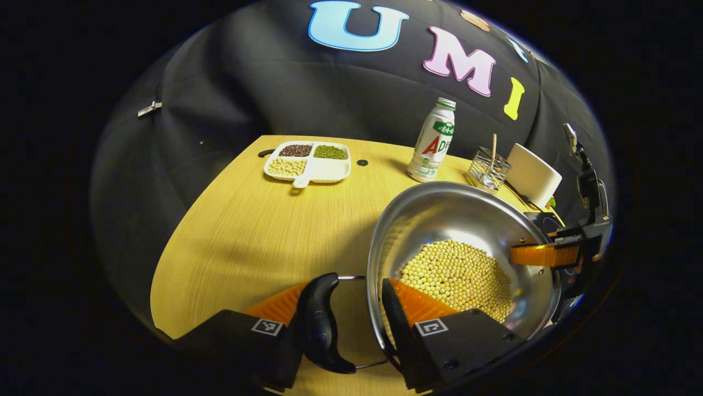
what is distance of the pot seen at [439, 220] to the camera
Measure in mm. It's roughly 219 mm from the lens.
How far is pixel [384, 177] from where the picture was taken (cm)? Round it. Somewhere near 34 cm.
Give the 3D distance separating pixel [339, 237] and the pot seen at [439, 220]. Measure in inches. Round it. Best guess: 5 in.
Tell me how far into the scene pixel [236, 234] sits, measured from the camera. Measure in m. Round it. About 0.18 m.
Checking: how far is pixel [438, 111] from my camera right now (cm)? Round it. Its depth is about 26 cm.
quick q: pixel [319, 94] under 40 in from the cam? yes
